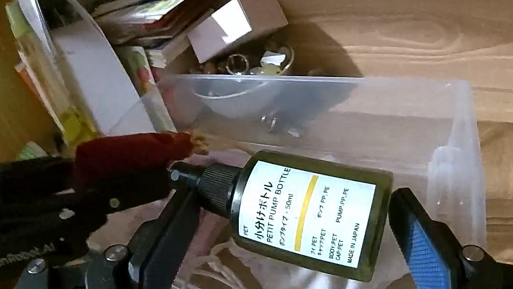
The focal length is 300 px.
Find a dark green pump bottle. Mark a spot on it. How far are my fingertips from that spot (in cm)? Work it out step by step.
Where the fingertips would meet: at (295, 199), depth ≈ 12.9 cm
Dark green pump bottle: at (312, 211), depth ≈ 8.8 cm
Forward = object depth − fingertip depth = 8.8 − 12.9 = -4.1 cm
Right of the fingertips ≈ 0.5 cm
Down from the fingertips ≈ -0.7 cm
Distance = √(forward² + right² + down²) = √((-4.1)² + 0.5² + (-0.7)²) = 4.2 cm
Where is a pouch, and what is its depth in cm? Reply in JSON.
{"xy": [128, 153], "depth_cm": 13.8}
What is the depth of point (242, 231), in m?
0.096
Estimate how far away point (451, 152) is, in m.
0.187
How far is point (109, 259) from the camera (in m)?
0.064
